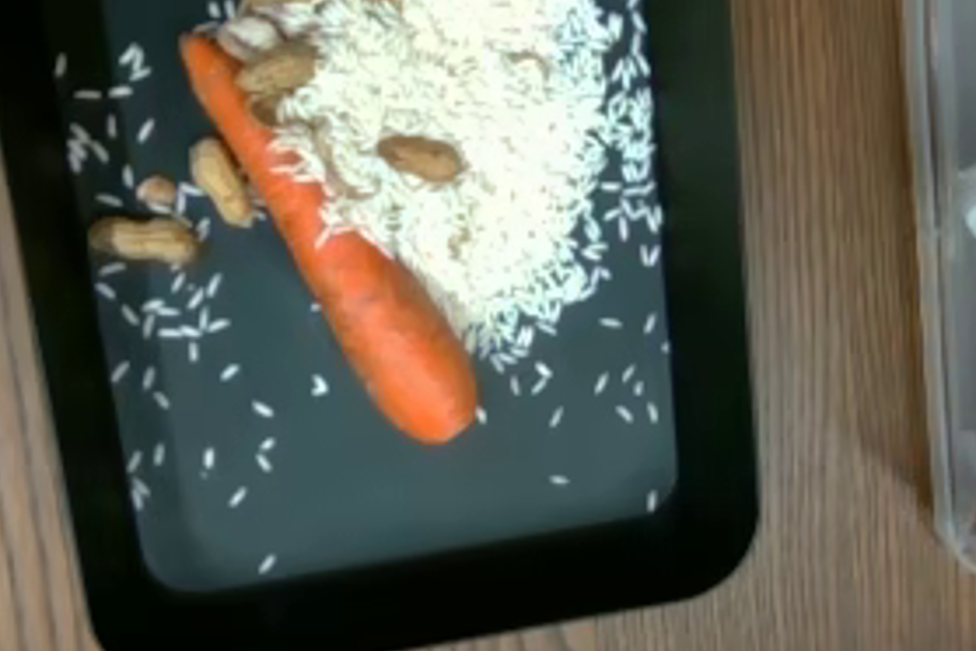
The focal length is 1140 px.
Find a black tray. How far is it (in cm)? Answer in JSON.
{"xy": [397, 544], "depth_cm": 34.5}
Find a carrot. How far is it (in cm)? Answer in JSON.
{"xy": [404, 351], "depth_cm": 31.1}
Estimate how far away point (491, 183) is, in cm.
31.9
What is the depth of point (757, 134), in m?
0.342
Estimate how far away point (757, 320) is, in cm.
35.3
